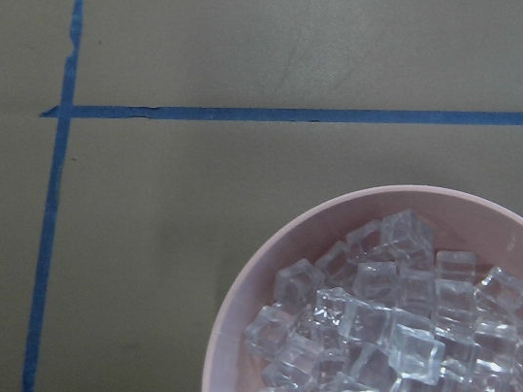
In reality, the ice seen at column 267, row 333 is 2.2 cm wide.
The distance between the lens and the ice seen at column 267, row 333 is 26.4 cm.
